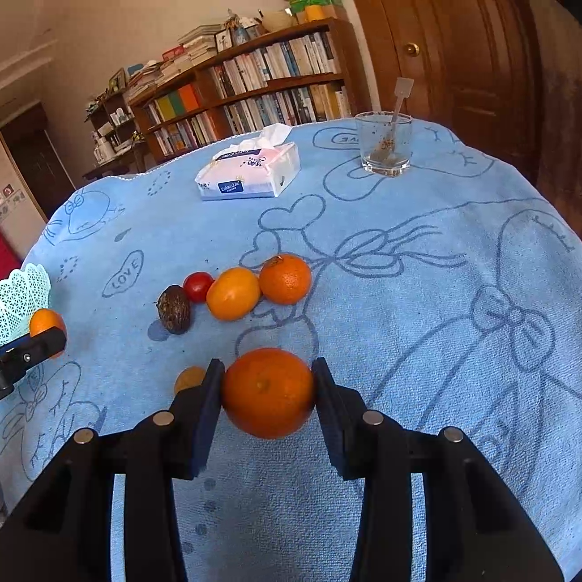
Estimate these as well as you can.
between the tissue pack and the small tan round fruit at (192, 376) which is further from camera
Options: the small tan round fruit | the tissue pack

the tissue pack

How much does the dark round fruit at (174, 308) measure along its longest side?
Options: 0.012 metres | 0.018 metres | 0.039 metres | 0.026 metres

0.039 metres

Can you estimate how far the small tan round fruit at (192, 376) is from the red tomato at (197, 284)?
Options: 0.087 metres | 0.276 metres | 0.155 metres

0.087 metres

